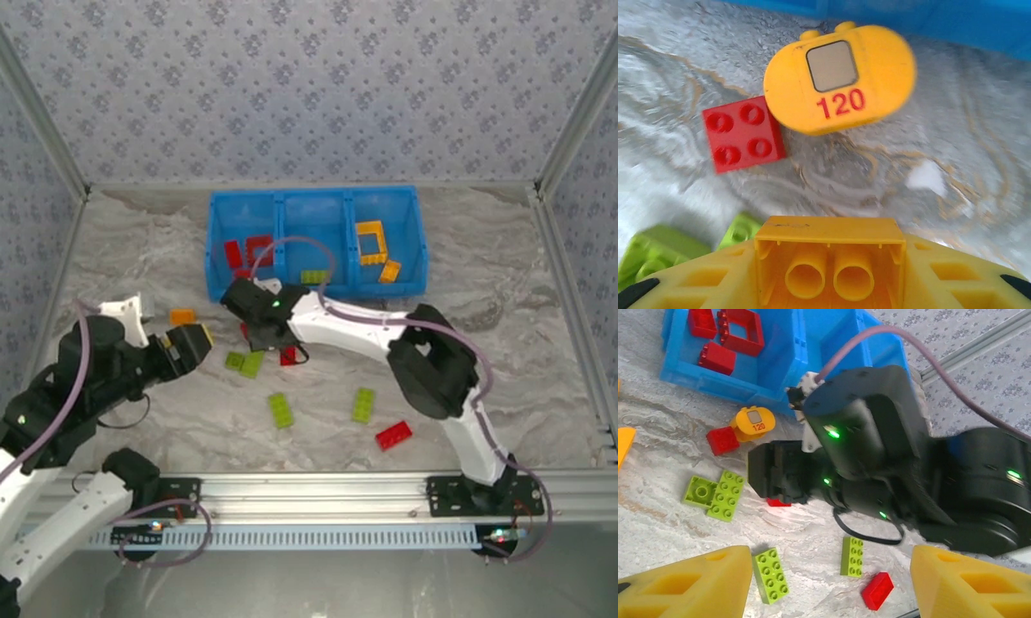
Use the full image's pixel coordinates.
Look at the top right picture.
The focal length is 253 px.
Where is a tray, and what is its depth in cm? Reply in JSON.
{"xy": [954, 23], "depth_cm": 9.5}
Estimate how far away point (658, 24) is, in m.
0.137
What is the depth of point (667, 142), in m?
0.139
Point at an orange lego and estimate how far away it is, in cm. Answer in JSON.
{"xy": [831, 248], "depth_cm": 8.3}
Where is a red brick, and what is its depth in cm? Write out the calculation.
Pixel: (743, 135)
Edge pixels: (736, 102), (751, 166)
Size in pixels = sqrt((751 - 736)^2 + (166 - 102)^2) = 66 px
Real size ≈ 3.1 cm
Depth = focal length * real size / size in pixels = 253 * 3.1 / 66 = 11.9 cm
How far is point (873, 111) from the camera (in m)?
0.103
